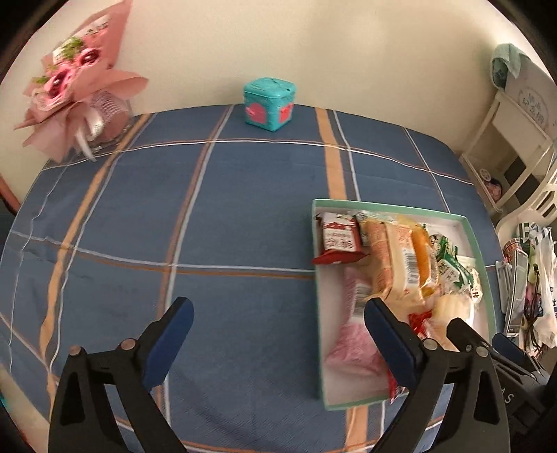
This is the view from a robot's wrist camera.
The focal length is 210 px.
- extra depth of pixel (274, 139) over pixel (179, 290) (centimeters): 12.9
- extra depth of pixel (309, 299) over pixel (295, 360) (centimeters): 3.2
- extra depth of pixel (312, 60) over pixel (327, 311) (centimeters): 11.1
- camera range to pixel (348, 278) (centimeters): 21.1
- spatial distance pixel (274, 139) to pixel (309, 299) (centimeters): 26.9
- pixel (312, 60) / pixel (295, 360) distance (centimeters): 51.1
